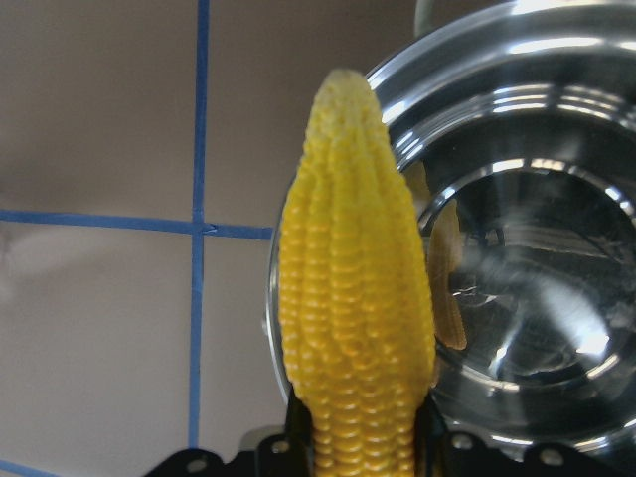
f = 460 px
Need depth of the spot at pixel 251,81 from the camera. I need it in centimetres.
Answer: 35.0
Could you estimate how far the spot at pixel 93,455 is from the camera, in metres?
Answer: 0.414
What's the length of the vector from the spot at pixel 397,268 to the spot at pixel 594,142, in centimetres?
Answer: 18.4
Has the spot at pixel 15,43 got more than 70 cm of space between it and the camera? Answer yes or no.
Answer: no
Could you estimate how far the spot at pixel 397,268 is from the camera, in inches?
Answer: 4.6
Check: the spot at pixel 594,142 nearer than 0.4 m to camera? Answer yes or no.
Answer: yes
